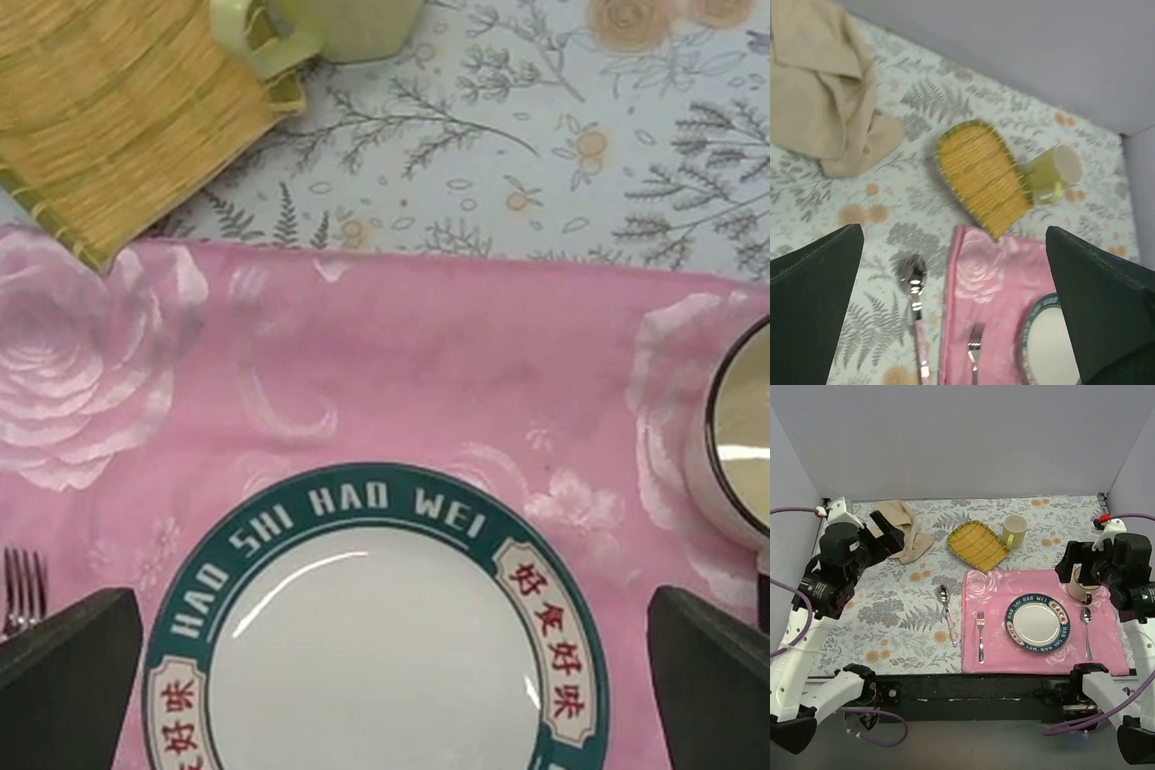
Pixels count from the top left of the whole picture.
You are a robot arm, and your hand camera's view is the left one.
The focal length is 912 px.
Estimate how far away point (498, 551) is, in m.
0.385
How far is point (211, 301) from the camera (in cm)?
42.1
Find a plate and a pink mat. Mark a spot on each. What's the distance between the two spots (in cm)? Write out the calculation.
Plate: pixel (394, 609), depth ≈ 39.7 cm
Pink mat: pixel (5, 458), depth ≈ 43.9 cm
Gap across the image ≈ 20.0 cm
Depth gap = 43.9 - 39.7 = 4.2 cm
Straight-line distance = √(gap across the image² + depth gap²) = √(20.0² + 4.2²) = 20.4 cm
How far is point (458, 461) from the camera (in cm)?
40.2
